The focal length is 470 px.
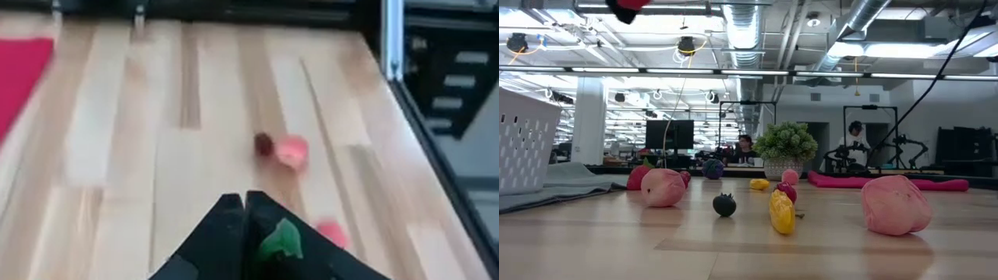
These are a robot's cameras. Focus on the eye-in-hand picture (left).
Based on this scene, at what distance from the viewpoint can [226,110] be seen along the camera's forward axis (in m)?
0.514

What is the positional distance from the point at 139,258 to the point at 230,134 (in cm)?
17.0

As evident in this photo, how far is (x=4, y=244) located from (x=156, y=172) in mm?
142

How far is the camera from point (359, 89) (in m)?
0.581

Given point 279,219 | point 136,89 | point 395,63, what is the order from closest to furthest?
1. point 279,219
2. point 136,89
3. point 395,63

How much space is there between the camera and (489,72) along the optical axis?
74.3 cm

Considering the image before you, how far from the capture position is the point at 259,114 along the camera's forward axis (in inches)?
20.32

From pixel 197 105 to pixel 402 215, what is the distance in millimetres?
230

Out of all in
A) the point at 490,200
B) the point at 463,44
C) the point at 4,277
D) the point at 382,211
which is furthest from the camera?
the point at 490,200

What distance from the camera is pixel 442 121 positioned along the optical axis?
0.803 meters

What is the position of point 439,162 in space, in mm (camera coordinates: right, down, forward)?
(191, 23, 504)

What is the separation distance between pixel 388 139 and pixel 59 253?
13.75 inches

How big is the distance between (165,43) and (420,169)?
13.14 inches

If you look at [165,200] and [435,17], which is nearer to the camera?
[165,200]

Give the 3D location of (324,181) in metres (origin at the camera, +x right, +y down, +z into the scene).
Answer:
(0.069, 0.039, 0.458)

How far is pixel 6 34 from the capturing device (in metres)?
0.554

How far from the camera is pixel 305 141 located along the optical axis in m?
0.459

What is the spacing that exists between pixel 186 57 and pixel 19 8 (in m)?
0.240

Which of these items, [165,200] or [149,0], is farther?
[149,0]

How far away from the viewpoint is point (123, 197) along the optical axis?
0.402m

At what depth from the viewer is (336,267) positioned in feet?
0.233

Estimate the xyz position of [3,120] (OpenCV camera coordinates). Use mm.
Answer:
(-243, -19, 441)

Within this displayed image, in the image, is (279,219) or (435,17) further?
(435,17)
